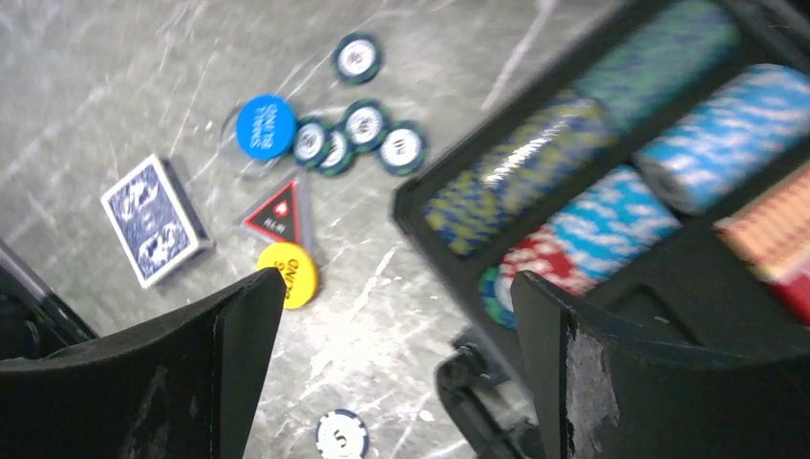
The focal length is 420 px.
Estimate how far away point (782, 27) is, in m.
0.199
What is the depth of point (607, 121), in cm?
20.6
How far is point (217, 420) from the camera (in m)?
0.100
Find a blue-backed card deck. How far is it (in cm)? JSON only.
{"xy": [164, 238], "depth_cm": 32.8}
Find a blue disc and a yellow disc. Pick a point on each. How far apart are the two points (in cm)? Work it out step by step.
Blue disc: pixel (266, 121), depth: about 31.3 cm
Yellow disc: pixel (285, 257), depth: about 30.4 cm
Offset across the image: about 10.3 cm
Depth offset = 31.3 - 30.4 = 0.9 cm
Total distance = sqrt(offset across the image^2 + depth offset^2) = sqrt(10.3^2 + 0.9^2) = 10.3 cm
